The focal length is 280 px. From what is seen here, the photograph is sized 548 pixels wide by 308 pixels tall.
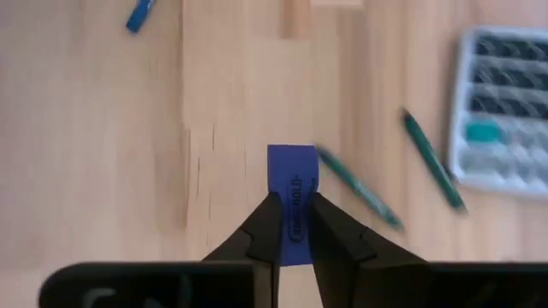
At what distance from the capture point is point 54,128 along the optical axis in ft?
0.62

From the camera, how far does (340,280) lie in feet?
0.23

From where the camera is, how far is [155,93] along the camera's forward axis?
0.20 m

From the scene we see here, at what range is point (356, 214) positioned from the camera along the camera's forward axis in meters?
0.20

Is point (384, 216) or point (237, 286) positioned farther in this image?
point (384, 216)

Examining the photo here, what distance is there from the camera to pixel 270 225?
0.08m

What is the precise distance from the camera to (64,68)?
19.1cm

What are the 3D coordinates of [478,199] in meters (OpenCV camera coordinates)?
(0.161, 0.033, 0.214)

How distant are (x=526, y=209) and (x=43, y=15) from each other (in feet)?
1.27

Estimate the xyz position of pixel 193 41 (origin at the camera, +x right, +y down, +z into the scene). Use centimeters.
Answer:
(-5.8, -8.4, 19.9)

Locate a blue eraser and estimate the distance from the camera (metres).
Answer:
[292,174], 0.105 metres

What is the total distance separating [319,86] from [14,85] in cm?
21.2

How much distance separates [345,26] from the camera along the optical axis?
21.0cm

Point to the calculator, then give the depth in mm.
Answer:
[506, 111], 200 mm

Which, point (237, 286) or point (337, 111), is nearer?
point (237, 286)

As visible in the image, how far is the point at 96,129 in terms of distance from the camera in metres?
0.19

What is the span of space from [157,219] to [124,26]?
139 millimetres

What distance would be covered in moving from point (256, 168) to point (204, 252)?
0.07 metres
